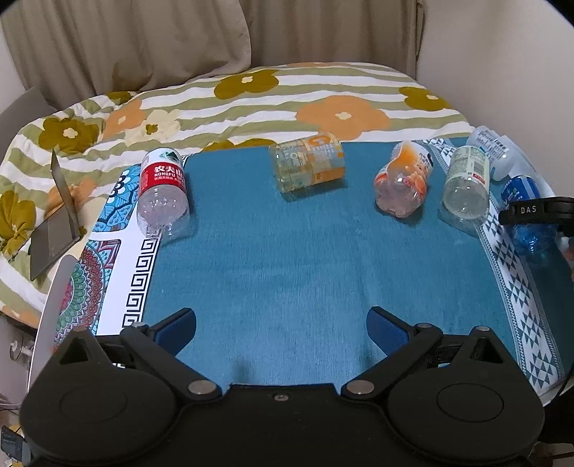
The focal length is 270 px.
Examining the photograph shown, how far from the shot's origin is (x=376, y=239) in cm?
27.6

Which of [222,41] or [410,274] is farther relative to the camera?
[222,41]

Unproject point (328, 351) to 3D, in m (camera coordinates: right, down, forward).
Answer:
(0.041, 0.088, 0.216)

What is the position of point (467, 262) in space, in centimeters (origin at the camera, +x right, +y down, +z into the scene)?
(21.1, 1.5, 24.8)

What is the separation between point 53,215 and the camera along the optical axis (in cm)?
64.2

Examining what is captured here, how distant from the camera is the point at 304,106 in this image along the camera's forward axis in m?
0.80

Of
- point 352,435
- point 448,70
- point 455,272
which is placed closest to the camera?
point 352,435

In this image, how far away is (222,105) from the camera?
2.873 feet

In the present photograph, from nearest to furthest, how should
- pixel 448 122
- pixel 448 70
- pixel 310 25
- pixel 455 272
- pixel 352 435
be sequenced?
pixel 352 435, pixel 455 272, pixel 448 122, pixel 448 70, pixel 310 25

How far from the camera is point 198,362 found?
219 millimetres

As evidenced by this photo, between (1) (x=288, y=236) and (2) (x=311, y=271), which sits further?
(1) (x=288, y=236)

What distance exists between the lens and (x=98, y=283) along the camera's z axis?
27.3cm

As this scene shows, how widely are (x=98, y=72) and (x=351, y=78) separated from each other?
140.9 cm

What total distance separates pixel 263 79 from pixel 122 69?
929 millimetres

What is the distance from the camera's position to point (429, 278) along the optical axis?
244 mm

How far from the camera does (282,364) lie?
0.21 m

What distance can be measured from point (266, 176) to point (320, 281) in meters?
0.17

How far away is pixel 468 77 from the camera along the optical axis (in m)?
0.68

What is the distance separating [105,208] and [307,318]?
1.103 feet

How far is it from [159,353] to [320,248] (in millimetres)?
220

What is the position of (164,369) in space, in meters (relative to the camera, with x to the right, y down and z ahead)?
(-0.034, 0.034, 0.066)

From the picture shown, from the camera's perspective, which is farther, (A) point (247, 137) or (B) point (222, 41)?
(B) point (222, 41)

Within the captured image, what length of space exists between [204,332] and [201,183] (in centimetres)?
20.8
